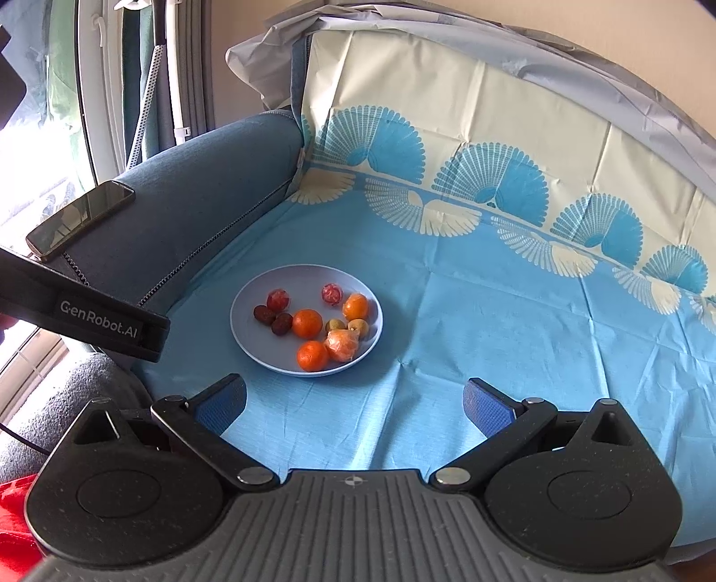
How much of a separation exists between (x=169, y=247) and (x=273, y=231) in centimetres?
21.9

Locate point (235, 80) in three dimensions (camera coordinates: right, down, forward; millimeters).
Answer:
(-394, -717, 872)

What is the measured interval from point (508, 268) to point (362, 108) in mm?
459

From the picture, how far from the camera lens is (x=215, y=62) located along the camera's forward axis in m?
0.83

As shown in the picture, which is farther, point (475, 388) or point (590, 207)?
point (590, 207)

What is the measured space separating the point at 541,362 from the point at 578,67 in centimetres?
61.6

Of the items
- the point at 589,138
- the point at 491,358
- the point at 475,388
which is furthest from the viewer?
the point at 589,138

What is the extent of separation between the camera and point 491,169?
0.65 m

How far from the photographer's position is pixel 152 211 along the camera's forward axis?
37.8 cm

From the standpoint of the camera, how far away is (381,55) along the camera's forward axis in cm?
58.8

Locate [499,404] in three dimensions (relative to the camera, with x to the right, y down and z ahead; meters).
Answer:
(0.047, 0.034, 0.099)

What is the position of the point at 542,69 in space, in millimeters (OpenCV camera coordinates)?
(384, -478, 489)

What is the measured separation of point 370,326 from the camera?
0.43 meters

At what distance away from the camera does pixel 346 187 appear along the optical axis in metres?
0.73

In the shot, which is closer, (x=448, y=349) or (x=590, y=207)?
(x=448, y=349)

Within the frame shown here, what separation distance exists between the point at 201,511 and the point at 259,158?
647mm

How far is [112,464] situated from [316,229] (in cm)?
58.5

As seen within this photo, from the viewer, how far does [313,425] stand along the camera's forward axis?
33.2 cm

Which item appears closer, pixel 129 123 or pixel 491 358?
pixel 491 358

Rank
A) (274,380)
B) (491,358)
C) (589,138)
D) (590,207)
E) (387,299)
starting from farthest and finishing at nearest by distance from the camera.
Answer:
(590,207)
(589,138)
(387,299)
(491,358)
(274,380)

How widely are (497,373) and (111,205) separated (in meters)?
0.54

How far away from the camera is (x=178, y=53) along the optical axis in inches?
23.84

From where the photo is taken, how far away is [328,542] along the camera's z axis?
0.135ft
